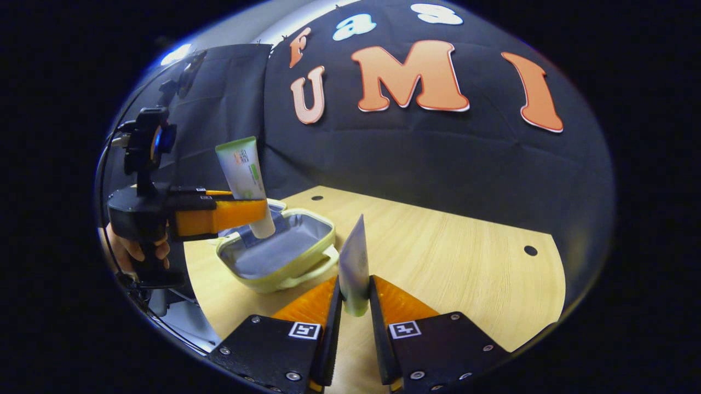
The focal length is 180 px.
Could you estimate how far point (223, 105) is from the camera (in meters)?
0.682

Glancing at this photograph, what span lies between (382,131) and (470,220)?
0.441 metres

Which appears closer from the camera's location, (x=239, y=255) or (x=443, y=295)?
(x=443, y=295)

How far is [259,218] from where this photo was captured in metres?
0.191

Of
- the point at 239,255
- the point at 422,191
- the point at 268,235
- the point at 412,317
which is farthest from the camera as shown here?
the point at 422,191

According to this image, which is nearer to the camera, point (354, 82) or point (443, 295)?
point (443, 295)

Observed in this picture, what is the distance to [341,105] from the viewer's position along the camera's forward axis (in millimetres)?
562

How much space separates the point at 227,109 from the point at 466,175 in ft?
4.085

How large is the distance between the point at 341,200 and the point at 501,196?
1.954 feet

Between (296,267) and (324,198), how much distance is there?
0.473 meters

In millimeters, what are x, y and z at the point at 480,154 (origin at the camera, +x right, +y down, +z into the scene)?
(350, -148, 371)

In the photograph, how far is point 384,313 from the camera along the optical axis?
0.084 metres

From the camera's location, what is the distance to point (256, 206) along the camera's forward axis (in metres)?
0.189

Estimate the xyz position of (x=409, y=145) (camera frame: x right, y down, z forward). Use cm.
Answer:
(17.5, -19.7, 49.6)

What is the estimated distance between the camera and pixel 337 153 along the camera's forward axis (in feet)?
2.282

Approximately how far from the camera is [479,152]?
37.1 cm

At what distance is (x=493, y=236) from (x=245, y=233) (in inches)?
27.67

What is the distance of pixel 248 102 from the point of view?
2.457 ft

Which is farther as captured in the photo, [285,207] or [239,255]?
[285,207]

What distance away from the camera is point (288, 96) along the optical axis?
0.731 metres

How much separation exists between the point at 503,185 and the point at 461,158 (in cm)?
16.0

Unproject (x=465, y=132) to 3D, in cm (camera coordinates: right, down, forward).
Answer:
(30.3, -21.3, 36.8)

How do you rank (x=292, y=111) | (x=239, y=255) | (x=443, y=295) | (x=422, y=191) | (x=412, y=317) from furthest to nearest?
(x=292, y=111) > (x=422, y=191) > (x=239, y=255) > (x=443, y=295) > (x=412, y=317)
